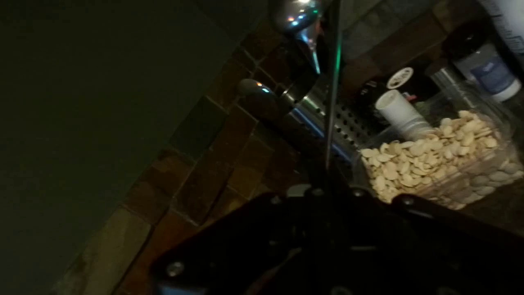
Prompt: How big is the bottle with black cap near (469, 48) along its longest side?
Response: Approximately 4.3 inches

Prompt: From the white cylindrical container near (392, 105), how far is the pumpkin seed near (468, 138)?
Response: Approximately 4.3 inches

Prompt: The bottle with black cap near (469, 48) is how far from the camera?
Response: Approximately 14.2 inches

